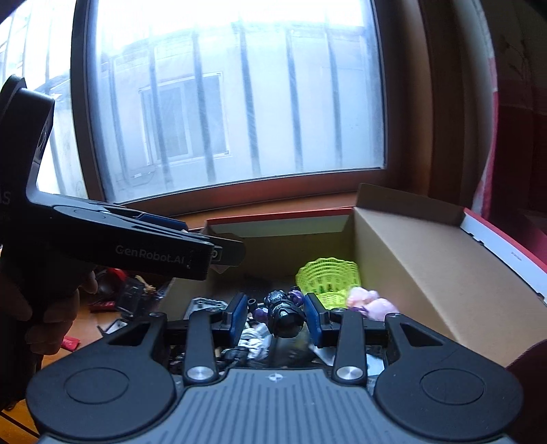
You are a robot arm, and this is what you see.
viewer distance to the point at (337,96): 58.5cm
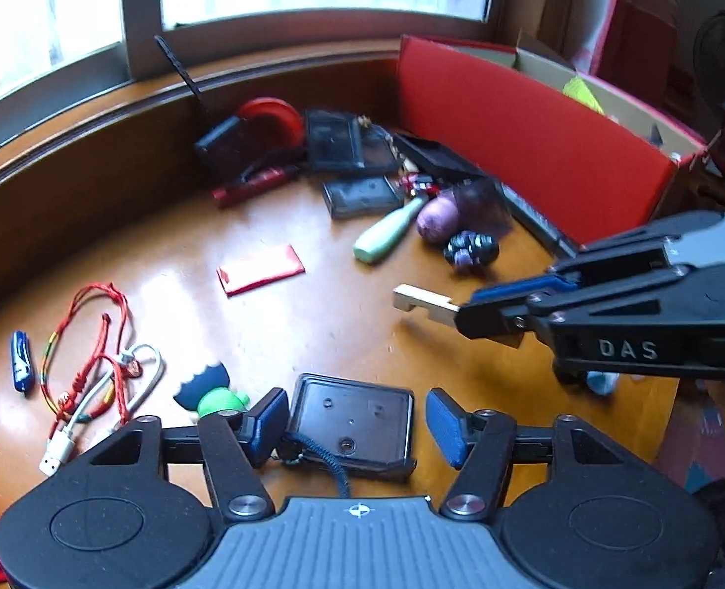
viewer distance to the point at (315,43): 39.9cm
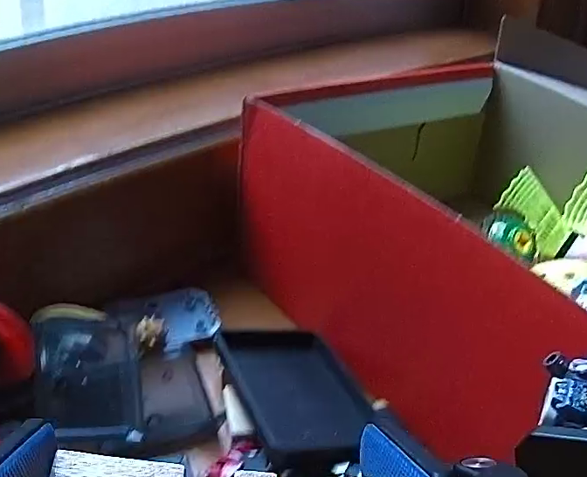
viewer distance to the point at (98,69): 43.7cm
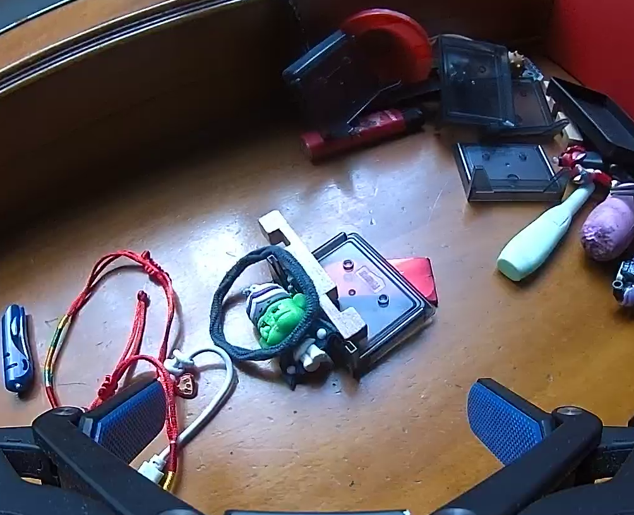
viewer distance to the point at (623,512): 5.0cm
